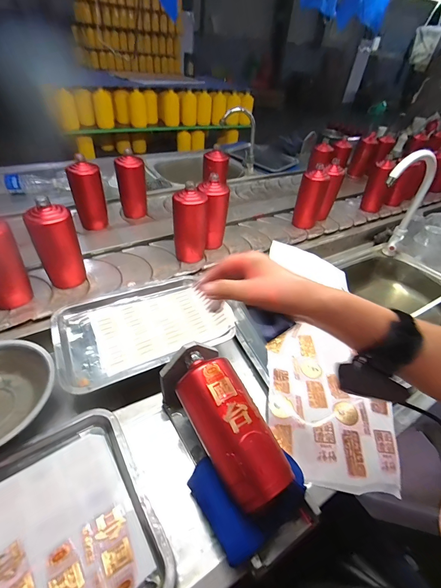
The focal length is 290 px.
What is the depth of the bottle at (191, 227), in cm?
74.6
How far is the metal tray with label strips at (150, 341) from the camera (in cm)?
54.4
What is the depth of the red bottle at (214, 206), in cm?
78.4
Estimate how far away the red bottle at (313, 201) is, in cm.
93.3
